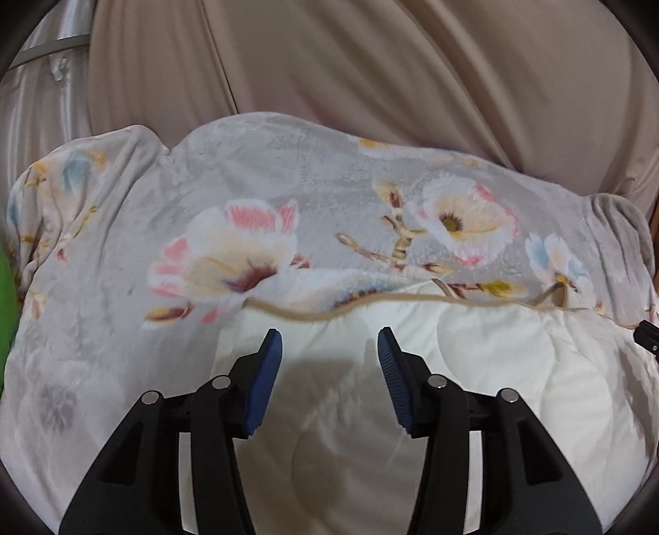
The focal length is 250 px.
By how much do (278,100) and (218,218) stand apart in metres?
0.293

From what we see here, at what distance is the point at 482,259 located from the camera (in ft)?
0.955

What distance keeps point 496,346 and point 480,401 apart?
0.121m

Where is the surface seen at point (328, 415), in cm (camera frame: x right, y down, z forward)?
(0.0, 8.9, 13.5)

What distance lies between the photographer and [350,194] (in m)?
0.353

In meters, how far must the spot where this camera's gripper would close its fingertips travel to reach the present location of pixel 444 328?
0.092

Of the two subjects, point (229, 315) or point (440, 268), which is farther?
point (440, 268)

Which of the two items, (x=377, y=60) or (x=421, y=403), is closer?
(x=421, y=403)

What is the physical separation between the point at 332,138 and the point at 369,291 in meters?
0.323

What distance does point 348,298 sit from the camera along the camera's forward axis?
0.240 meters

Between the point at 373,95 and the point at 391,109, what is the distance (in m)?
0.045

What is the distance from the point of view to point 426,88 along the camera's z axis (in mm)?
351

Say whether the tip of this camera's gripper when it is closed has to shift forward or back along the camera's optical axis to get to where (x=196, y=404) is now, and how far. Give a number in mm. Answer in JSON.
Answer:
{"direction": "back", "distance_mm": 69}

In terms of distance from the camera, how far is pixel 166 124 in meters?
0.435

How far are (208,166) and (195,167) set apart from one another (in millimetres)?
26

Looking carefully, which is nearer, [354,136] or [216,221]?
[216,221]

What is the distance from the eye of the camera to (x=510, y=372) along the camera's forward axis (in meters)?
0.147

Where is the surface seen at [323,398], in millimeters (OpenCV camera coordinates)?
(-3, 79, 140)

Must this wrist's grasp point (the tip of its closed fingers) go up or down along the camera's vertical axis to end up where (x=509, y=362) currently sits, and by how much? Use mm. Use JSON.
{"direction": "down", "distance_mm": 39}

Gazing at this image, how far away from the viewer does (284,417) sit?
13.1cm

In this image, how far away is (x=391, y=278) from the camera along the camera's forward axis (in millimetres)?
260

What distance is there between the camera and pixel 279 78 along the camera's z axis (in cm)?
37.7

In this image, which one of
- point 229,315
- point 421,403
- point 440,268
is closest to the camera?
point 421,403

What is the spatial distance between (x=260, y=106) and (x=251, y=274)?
0.380 m

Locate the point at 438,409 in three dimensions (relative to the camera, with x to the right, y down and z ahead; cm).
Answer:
(3.3, 4.3, 6.3)

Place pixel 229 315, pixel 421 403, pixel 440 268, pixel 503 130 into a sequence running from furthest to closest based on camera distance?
pixel 503 130
pixel 440 268
pixel 229 315
pixel 421 403

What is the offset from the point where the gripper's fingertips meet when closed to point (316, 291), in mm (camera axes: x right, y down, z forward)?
(-12, -13, 114)
